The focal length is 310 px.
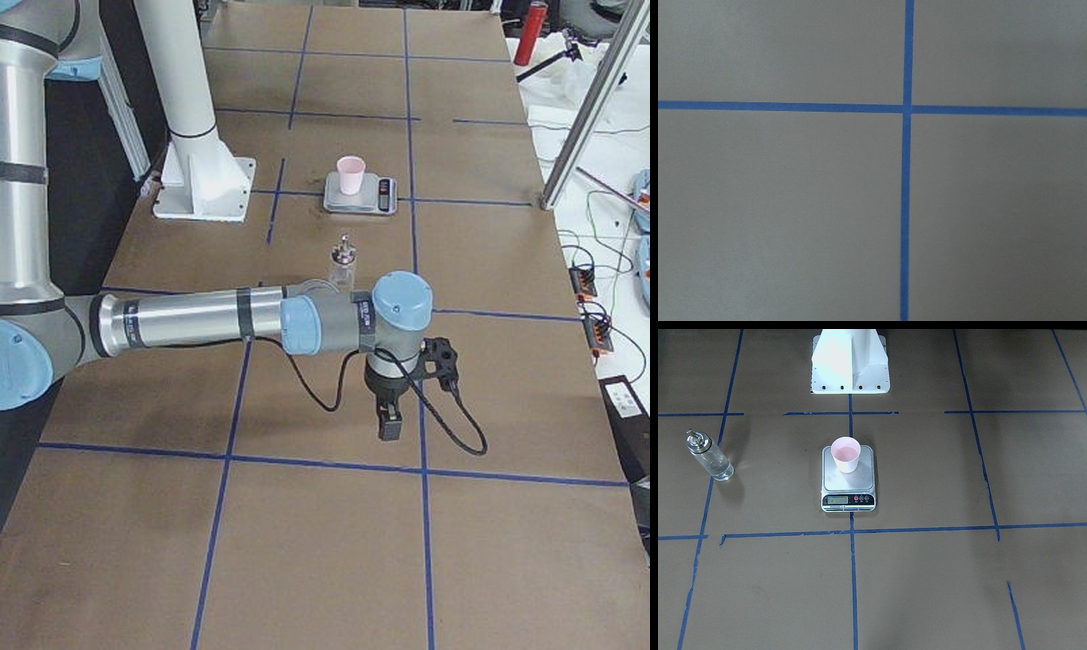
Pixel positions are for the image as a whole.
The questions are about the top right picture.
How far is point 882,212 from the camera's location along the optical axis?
14.59 inches

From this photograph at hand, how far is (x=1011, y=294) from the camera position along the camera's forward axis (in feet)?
1.20

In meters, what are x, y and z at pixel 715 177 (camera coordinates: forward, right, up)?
(0.378, -0.190, -0.018)

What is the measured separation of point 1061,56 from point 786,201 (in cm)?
36.4

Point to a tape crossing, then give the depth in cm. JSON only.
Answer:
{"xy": [906, 107], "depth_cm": 36.6}

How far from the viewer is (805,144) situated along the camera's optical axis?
37.2 cm

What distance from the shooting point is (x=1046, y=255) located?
0.36 meters

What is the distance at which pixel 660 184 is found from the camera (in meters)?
0.38

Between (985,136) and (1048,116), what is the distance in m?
0.07

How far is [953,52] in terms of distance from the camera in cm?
36.3

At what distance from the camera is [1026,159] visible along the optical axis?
36.2 cm

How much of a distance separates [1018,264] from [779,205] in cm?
29.1

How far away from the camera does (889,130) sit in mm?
368

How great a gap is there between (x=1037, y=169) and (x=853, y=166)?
0.699 feet

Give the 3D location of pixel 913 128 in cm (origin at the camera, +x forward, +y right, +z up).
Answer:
(36.7, 4.8, 4.0)
